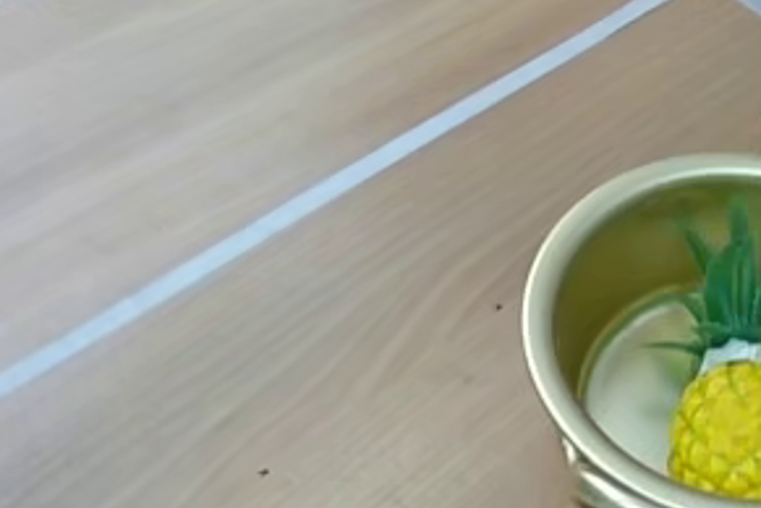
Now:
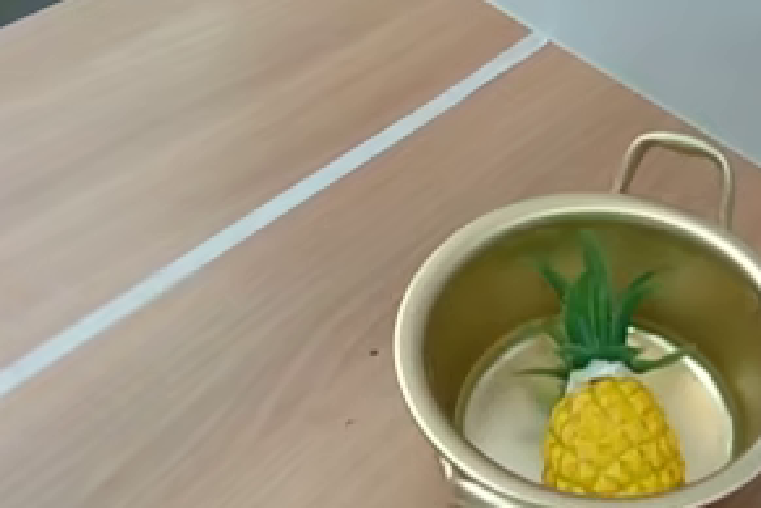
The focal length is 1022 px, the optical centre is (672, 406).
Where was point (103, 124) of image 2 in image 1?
[240, 43]
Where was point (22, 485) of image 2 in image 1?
[138, 419]
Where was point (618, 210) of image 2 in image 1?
out of view
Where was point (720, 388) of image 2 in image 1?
out of view
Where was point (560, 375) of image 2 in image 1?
[695, 352]
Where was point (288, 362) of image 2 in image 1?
[410, 311]
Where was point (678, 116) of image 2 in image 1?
out of view
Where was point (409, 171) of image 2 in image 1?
[547, 112]
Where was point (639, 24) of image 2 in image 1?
out of view
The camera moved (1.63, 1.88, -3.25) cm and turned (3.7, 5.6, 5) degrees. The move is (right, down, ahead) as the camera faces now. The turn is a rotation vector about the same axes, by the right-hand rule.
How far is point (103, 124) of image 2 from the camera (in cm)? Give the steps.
In image 1: (240, 43)
Lens distortion: small
Corrected for the turn = (240, 43) rotated by (-3.7, -5.6, -5) degrees = (98, 144)
Parallax in y = 144 - 124 = 20 px
Pixels from centre = 144 - 406 = -262 px
Depth = (focal length * move down - pixels from centre * move ahead) / parallax = (1022 * 1.88 - (-262) * (-3.25)) / 20 = (1921.36 - 851.5) / 20 = 1069.86 / 20 = 53.5 cm
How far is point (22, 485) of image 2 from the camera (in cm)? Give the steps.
In image 1: (138, 419)
Lens distortion: too large to triangulate
Depth by eye ~ 41.8 cm
